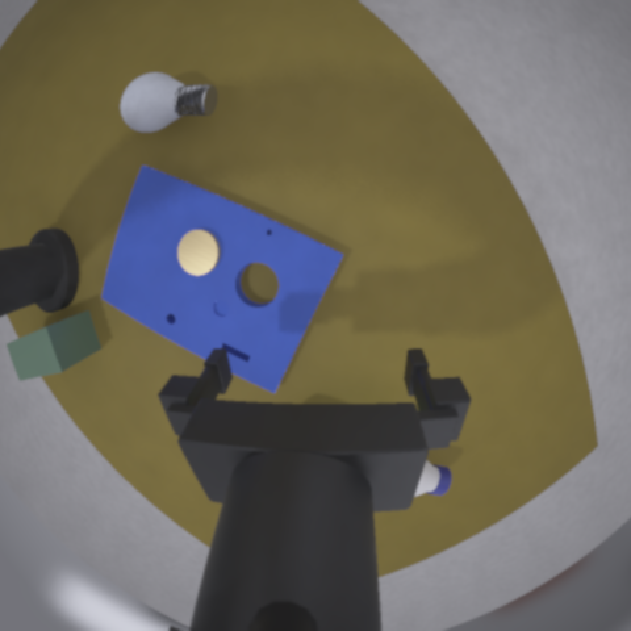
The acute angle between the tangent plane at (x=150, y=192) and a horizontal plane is 0°.
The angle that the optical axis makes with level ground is 75°.
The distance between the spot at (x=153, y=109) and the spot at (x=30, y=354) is 25 centimeters.
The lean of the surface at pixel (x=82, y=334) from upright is 0°.
